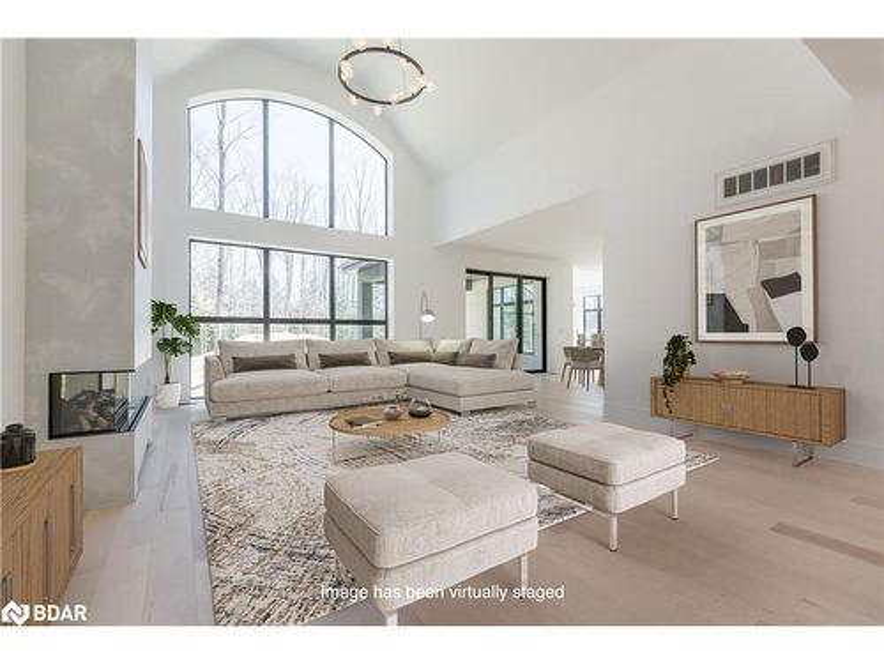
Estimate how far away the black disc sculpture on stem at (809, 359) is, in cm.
300.4
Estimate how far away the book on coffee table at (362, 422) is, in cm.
326.2
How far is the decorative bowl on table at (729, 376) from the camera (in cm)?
341.5
